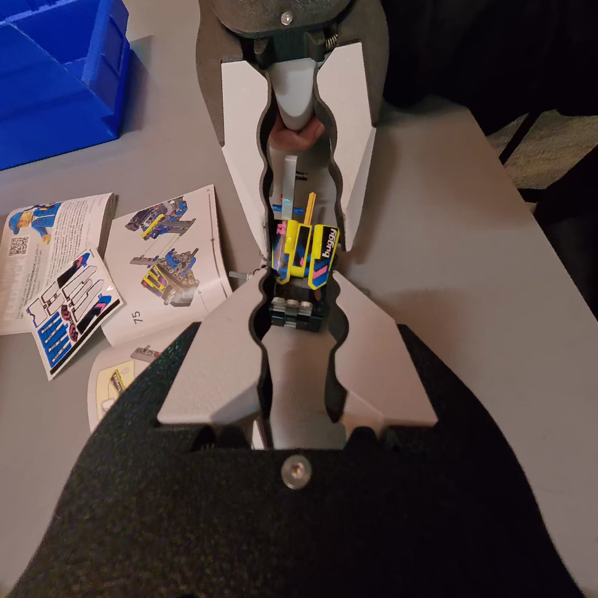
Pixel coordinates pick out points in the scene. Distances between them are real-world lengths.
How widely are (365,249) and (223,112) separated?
12.6 cm

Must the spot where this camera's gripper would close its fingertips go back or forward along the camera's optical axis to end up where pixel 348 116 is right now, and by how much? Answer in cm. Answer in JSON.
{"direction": "back", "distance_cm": 2.2}

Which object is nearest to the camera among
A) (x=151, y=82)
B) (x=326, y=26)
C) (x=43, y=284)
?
(x=326, y=26)

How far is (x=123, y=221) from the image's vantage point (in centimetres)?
23.9

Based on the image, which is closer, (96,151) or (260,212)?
(260,212)

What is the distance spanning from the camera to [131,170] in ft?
0.871

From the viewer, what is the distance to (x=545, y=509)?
129 mm

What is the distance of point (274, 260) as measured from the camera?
0.486 feet

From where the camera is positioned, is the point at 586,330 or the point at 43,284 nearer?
the point at 586,330

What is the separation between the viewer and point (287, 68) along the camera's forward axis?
0.147m

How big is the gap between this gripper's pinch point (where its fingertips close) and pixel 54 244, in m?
0.245

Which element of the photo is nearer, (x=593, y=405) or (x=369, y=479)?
(x=369, y=479)

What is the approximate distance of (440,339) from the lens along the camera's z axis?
165mm

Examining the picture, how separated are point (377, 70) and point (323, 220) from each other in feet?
0.325

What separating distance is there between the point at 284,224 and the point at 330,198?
87 mm

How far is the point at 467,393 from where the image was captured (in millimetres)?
70

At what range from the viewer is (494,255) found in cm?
17.8

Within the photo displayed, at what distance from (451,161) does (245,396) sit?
246 mm

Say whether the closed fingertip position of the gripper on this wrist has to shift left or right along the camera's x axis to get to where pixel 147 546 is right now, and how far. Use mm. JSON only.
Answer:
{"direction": "left", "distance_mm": 25}

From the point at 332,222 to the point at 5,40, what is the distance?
11.30 inches

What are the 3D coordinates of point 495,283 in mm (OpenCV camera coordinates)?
(135, -10, 172)

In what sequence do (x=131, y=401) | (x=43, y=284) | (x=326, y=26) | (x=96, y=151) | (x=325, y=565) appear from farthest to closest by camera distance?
(x=96, y=151) → (x=43, y=284) → (x=326, y=26) → (x=131, y=401) → (x=325, y=565)

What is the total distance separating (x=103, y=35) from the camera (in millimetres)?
268

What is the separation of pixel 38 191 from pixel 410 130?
392mm

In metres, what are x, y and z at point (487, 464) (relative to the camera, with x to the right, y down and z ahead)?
(0.041, 0.036, 0.055)

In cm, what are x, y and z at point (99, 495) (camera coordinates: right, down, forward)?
(-3.9, 3.9, 5.0)

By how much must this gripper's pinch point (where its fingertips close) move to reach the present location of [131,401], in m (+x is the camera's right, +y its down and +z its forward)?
(-0.045, 0.042, -0.086)
